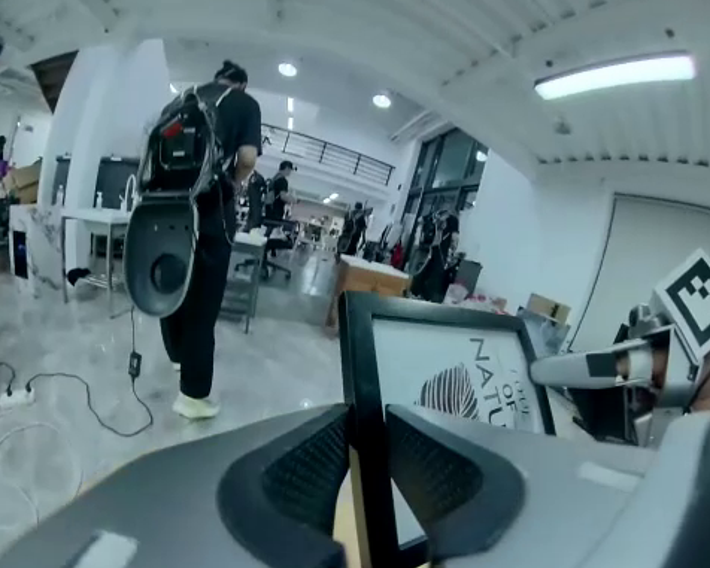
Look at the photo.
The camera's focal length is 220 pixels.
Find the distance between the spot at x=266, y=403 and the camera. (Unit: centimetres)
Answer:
115.6 centimetres.
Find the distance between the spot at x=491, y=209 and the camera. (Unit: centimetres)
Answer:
355.1 centimetres.
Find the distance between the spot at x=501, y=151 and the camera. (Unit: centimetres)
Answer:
242.8 centimetres.
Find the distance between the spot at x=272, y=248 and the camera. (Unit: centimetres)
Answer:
248.5 centimetres.
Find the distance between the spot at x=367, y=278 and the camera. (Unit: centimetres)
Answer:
204.3 centimetres.
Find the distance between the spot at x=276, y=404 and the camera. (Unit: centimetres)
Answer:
117.1 centimetres.
